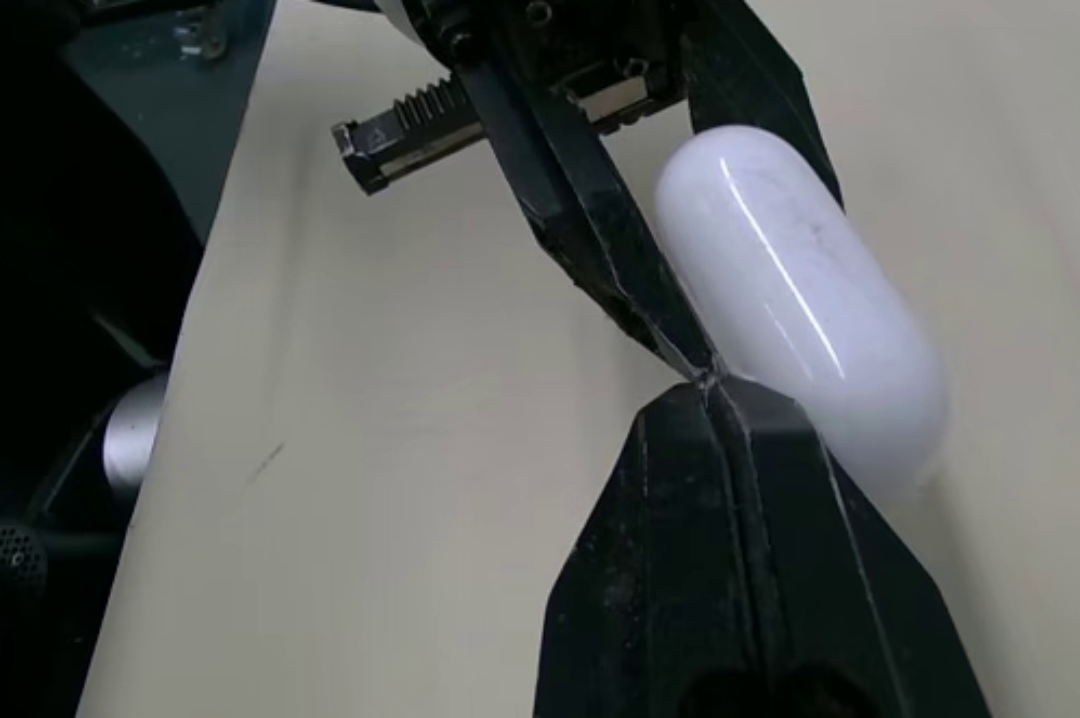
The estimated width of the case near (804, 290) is 2.3 centimeters.
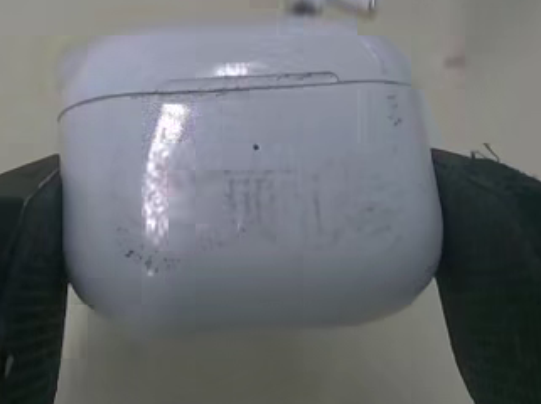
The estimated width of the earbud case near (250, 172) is 5.0 centimeters.
